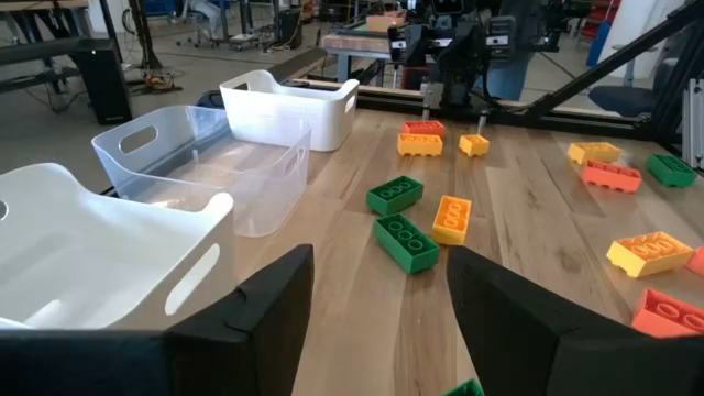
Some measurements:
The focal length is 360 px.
(1) Going by the picture alone, is the orange block at pixel <666, 318> up or down from the green block at pixel <414, 251>? One word.
Solution: Down.
(2) Going by the photo, to move the green block at pixel <414, 251> to where the orange block at pixel <666, 318> is, would you go right or left?
Solution: Right.
(3) To land on the white bin at pixel <323, 108>, should the green block at pixel <414, 251> move up or down on screen?
Solution: Up.
(4) in this photo, which way does the white bin at pixel <323, 108> have to slide to end up at the orange block at pixel <666, 318>: right or left?
Solution: Right.
